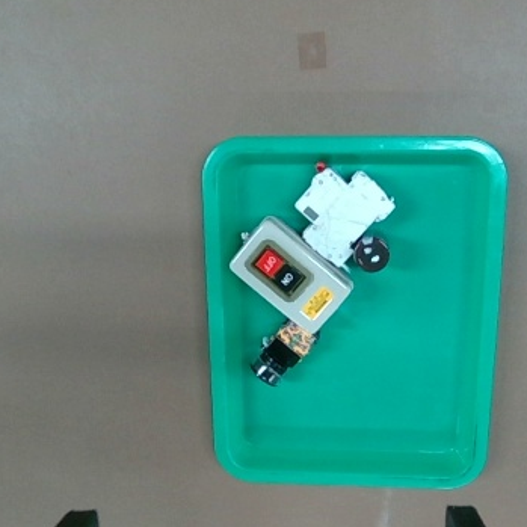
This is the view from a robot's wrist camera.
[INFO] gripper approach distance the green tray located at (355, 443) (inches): 17
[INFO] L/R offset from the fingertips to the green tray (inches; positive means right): 2
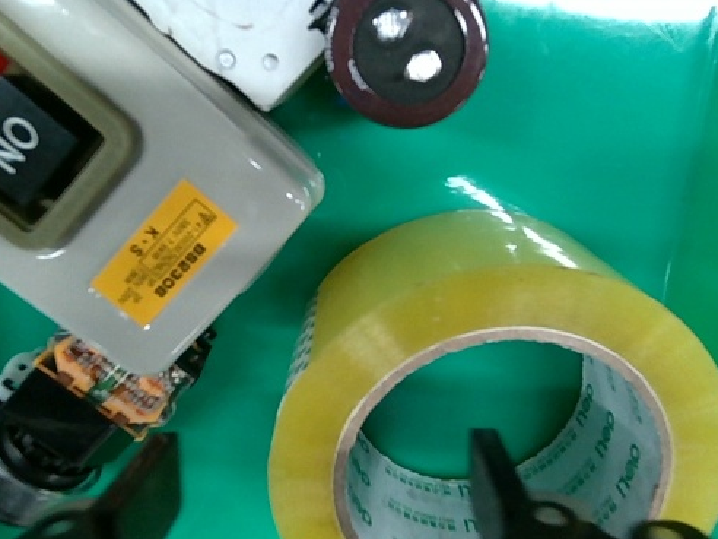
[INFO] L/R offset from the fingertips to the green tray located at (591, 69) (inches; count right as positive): 3
